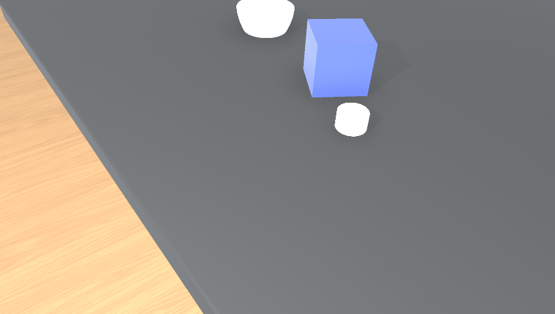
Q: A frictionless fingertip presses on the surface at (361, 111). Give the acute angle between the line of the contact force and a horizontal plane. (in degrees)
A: 90
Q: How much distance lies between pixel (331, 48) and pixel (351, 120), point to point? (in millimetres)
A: 78
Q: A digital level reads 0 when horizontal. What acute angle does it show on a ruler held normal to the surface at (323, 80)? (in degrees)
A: 0
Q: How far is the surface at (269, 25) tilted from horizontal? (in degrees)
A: 78
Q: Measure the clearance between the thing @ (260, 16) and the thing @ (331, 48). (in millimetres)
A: 77
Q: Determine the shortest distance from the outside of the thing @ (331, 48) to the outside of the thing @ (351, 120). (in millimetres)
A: 37
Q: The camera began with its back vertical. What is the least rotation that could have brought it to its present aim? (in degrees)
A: 41
